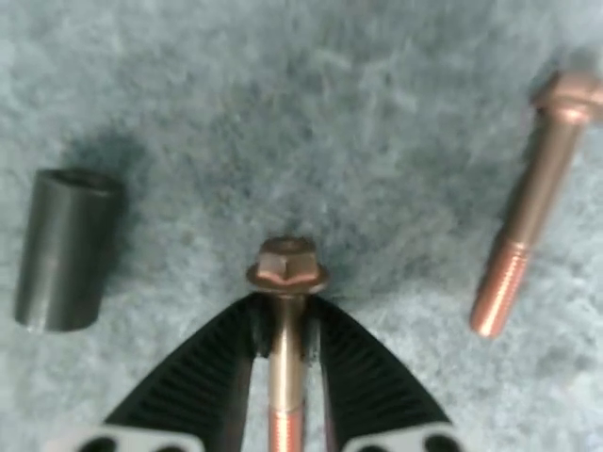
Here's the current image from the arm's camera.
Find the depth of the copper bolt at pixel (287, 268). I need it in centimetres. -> 11.4
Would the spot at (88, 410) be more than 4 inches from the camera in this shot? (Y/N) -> Y
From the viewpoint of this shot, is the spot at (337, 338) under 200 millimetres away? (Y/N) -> Y
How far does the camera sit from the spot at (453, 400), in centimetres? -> 15.3
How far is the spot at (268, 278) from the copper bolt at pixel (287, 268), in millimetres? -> 6
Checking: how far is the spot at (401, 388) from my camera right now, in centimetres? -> 9.1
